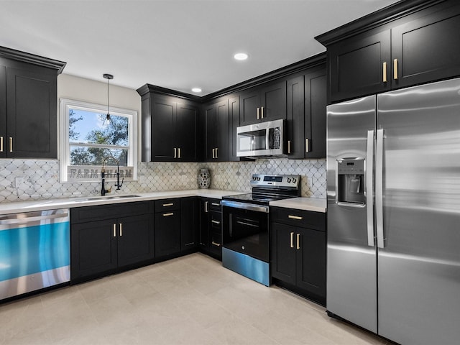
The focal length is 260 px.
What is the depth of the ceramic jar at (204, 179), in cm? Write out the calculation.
Edges: (204, 168), (204, 189)
True size ≈ 38.8 cm
Size in pixels = 189 - 168 = 21 px
Distance = focal length × true size / size in pixels = 260 × 38.8 / 21 = 480.4 cm
